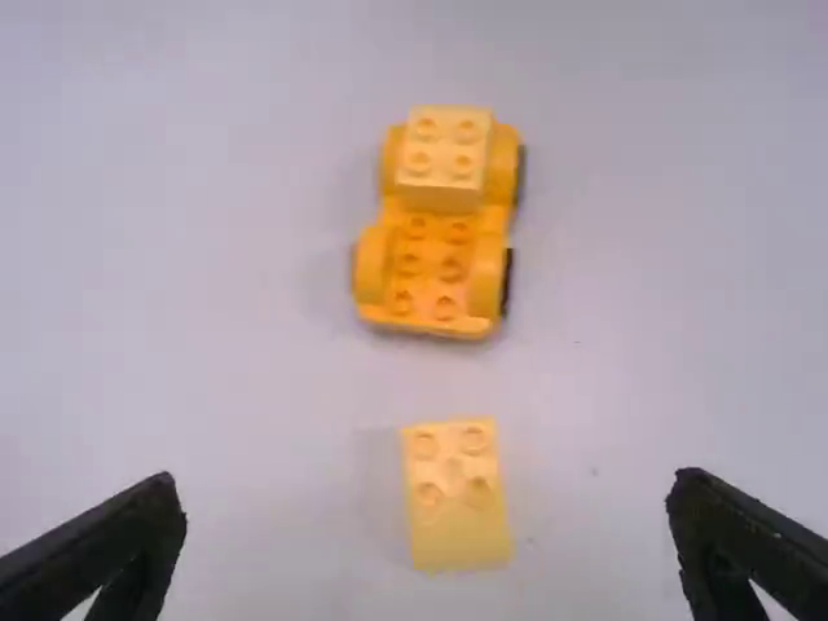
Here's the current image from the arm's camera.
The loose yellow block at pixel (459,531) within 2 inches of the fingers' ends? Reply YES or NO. NO
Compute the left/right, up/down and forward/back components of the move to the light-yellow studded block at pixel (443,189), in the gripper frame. right: 0.2 inches, up: 1.3 inches, forward: 4.5 inches
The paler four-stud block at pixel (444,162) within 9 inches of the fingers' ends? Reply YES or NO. YES
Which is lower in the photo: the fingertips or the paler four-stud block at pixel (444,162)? the fingertips
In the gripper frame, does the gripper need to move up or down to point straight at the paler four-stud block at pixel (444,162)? up
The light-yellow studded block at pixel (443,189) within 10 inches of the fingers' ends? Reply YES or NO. YES
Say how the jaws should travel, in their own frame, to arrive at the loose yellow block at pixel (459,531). right: 0.4 inches, down: 2.3 inches, forward: 1.7 inches
